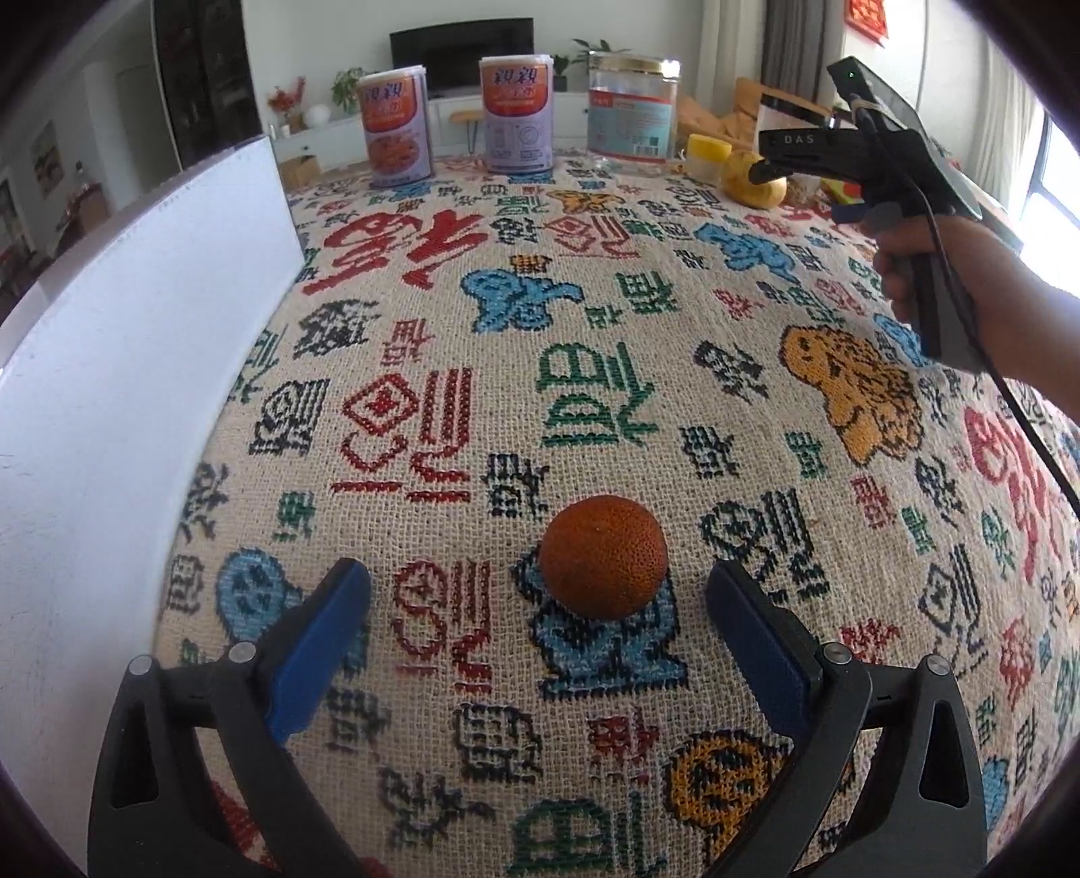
the small orange at [601, 550] real width: 0.03 metres
dist the yellow fruit at [763, 196] to the small orange at [601, 550]: 0.36 metres
deeper of the small orange at [601, 550] and the yellow fruit at [763, 196]: The yellow fruit
